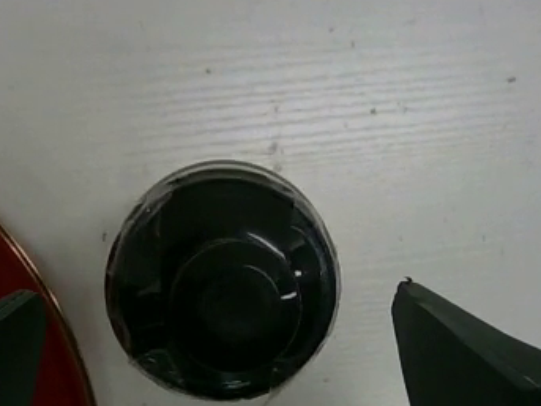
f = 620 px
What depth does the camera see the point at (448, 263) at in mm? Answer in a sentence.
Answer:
I'd say 267 millimetres.
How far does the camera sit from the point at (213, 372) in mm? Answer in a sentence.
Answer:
I'd estimate 126 millimetres.
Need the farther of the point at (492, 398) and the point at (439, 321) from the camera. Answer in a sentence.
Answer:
It would be the point at (439, 321).
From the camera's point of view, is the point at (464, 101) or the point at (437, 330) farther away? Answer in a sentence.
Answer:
My answer is the point at (464, 101).
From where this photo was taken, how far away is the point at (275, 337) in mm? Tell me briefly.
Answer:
Somewhere near 124 millimetres.
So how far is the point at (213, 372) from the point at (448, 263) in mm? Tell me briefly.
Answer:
Roughly 166 millimetres in a straight line.
